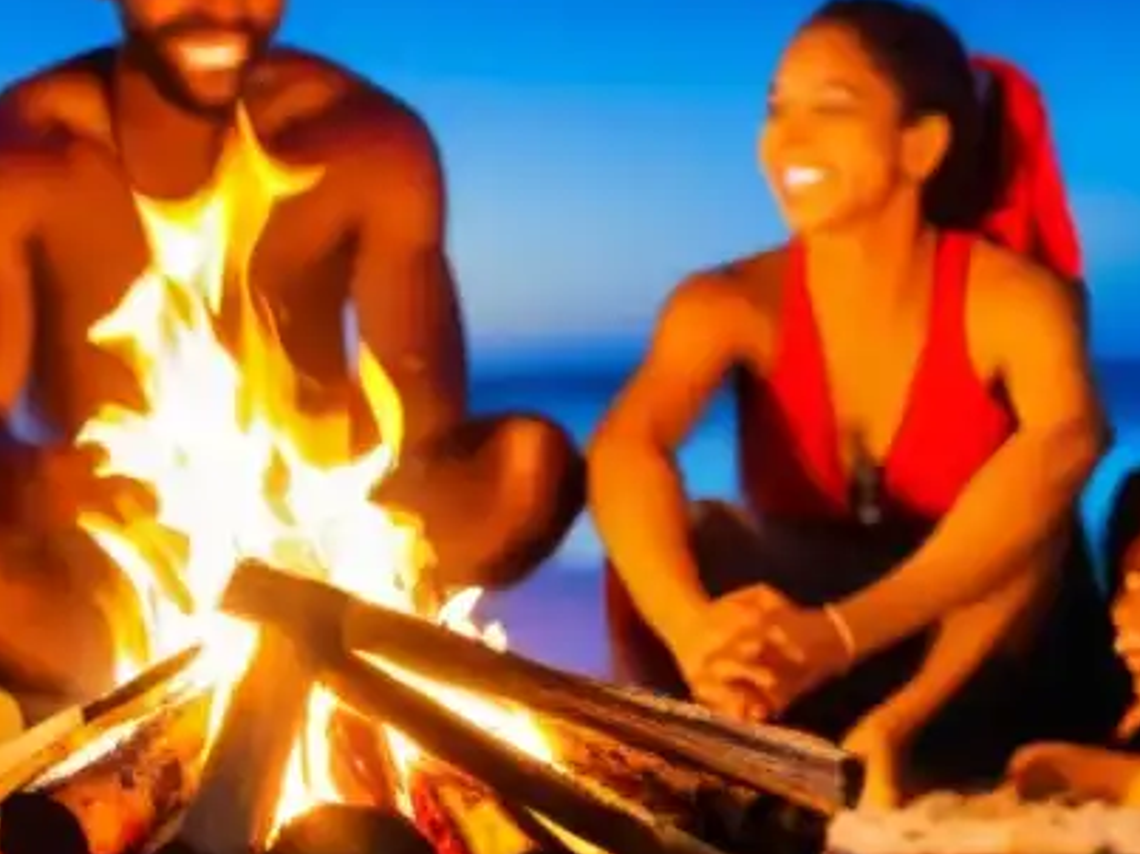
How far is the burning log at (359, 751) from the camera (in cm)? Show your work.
Endpoints: (350, 709), (356, 806)
Physical span ≈ 15.8 cm
Apparent span = √((356 - 350)² + (806 - 709)²) = 97 px
Focal length ≈ 2770 px
Depth = focal length · physical span / apparent span = 2770 · 15.8 / 97 = 451.2 cm
